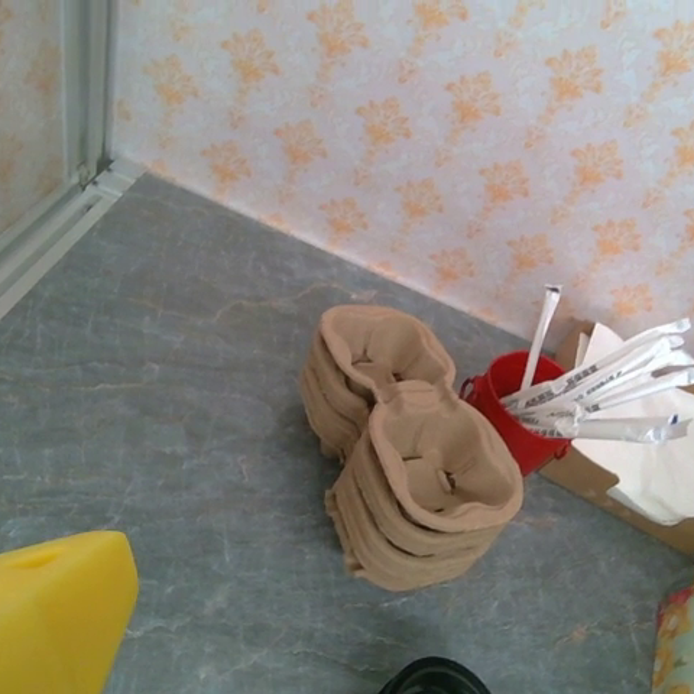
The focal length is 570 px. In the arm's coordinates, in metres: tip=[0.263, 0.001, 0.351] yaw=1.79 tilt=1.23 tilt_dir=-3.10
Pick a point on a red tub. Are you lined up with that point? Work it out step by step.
Red tub: at (531, 446)
Spot straight below the gripper: below the image
Error right in the image ~ 0.218 m
Error up in the image ~ 0.219 m
Image right, in the arm's axes = (cos(yaw), sin(yaw)) = (cos(1.79), sin(1.79)) = (-0.217, 0.976)
Image up, in the arm's axes = (-sin(yaw), cos(yaw)) = (-0.976, -0.217)
Move = error right * image right + error up * image up = 0.218 * (-0.217, 0.976) + 0.219 * (-0.976, -0.217) = (-0.261, 0.165) m
Goal = tip + move = (0.263, 0.001) + (-0.261, 0.165) = (0.002, 0.166) m
Distance to move = sqrt((-0.261)**2 + 0.165**2) = 0.309 m
Lined up (within 0.02 m)? 0.309 >= 0.02, so no
